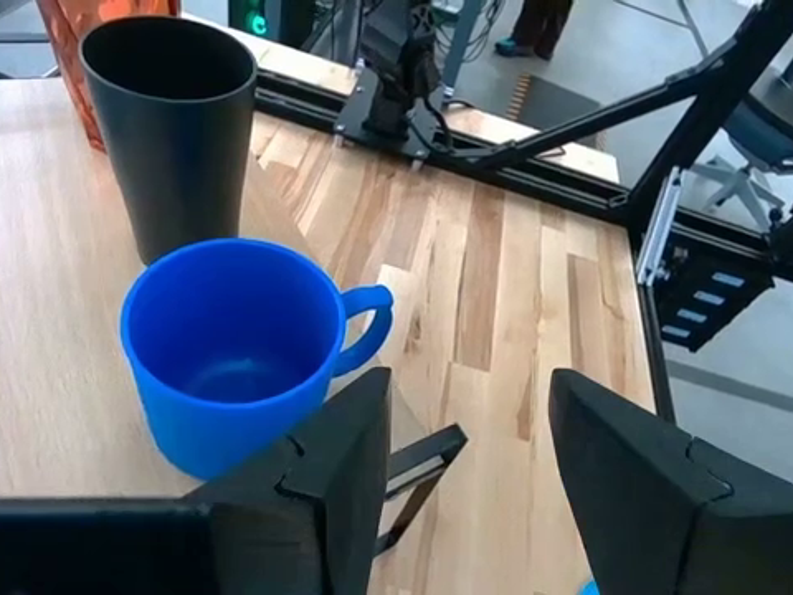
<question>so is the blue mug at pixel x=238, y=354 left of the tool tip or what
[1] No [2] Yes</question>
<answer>2</answer>
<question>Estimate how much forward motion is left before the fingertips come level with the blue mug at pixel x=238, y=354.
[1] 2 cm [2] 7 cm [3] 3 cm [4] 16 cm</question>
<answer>4</answer>
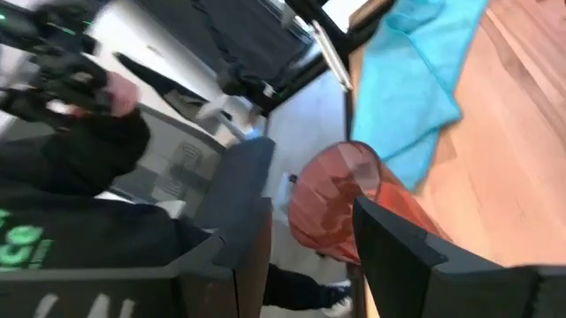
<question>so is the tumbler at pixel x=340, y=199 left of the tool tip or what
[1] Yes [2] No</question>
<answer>2</answer>
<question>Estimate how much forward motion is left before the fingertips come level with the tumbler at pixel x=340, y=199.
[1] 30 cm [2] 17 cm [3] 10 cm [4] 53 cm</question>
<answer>3</answer>
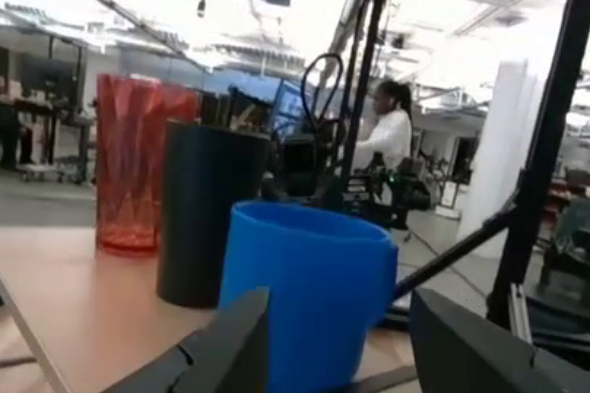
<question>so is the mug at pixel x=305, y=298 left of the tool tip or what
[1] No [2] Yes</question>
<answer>2</answer>
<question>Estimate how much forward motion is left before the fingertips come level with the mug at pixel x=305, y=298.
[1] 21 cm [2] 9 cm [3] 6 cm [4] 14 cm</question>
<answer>2</answer>
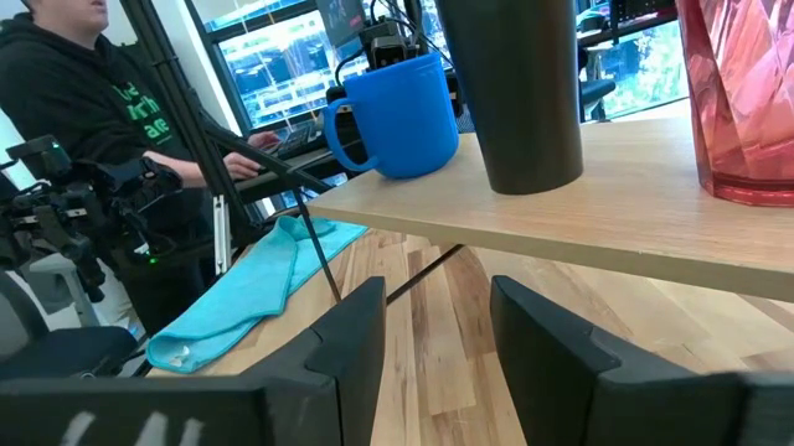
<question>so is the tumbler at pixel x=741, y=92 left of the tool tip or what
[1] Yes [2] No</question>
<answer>2</answer>
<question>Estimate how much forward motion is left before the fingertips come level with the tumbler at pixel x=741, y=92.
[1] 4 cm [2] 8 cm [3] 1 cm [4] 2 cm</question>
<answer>2</answer>
